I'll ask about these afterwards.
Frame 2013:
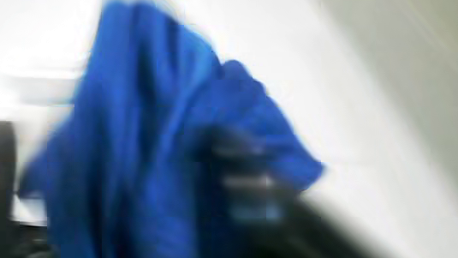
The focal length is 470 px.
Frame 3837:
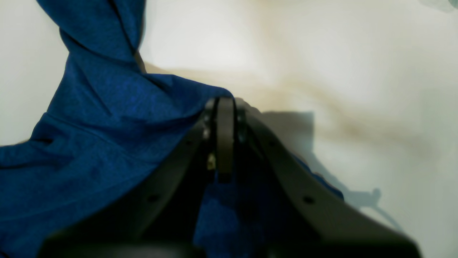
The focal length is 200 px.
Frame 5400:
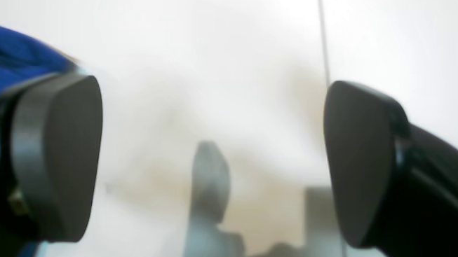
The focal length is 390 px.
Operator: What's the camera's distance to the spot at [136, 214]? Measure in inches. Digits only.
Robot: 9.5
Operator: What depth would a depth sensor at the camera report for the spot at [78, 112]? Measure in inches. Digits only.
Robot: 3.4
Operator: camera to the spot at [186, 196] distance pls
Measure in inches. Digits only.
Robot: 9.2
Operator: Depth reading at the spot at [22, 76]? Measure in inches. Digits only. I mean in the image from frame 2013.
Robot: 20.4
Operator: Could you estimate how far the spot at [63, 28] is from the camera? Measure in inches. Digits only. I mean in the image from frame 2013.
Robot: 24.2
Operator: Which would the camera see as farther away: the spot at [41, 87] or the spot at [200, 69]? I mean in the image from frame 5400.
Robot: spot at [200, 69]
